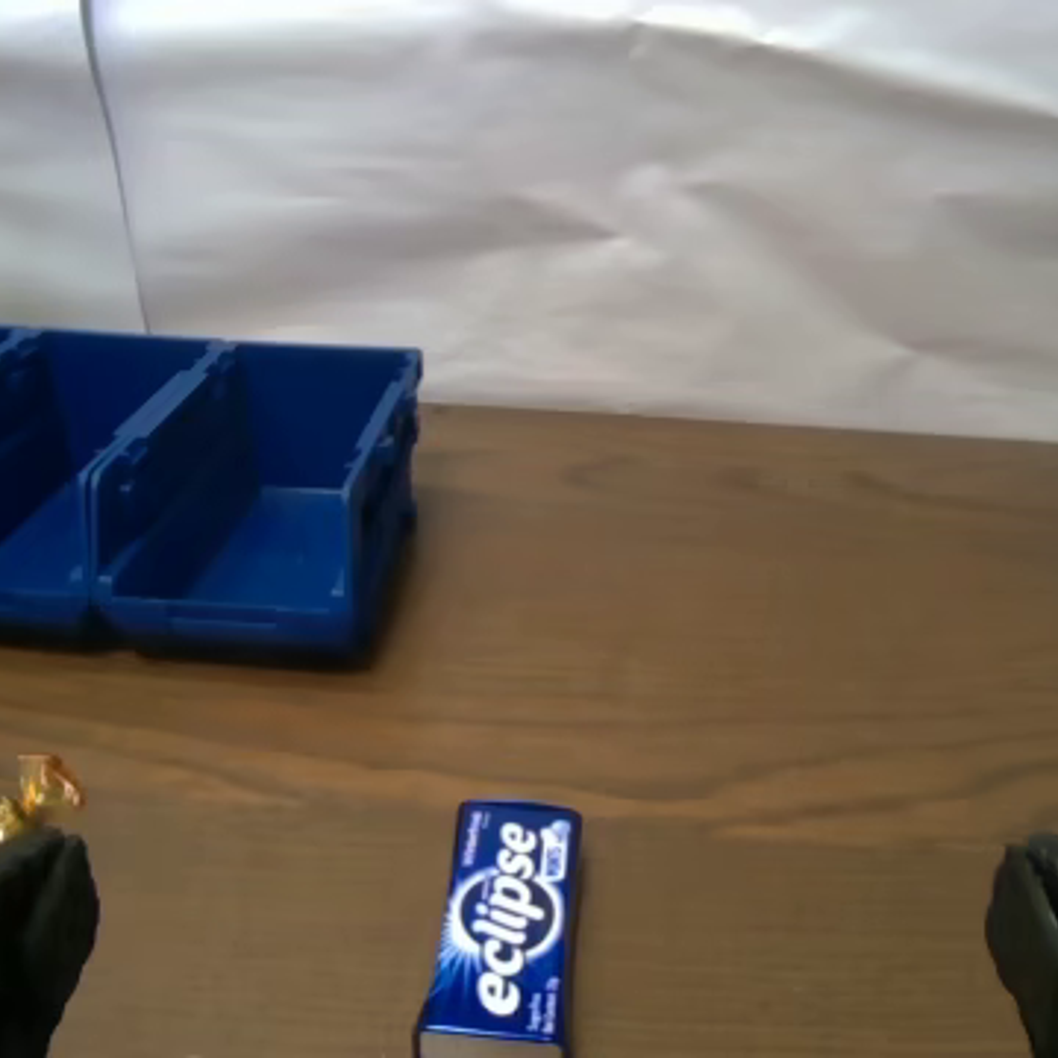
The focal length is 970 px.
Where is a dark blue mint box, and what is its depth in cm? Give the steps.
Location: (495, 1009)
Edge pixels: (446, 928), (575, 936)
Size in the image = √((575 − 446)² + (936 − 928)²) = 129 px
Physical size ≈ 3.5 cm
Depth = focal length × physical size ÷ size in the image = 970 × 3.5 ÷ 129 = 26.3 cm
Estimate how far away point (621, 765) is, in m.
0.350
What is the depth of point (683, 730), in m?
0.368
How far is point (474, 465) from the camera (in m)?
0.551
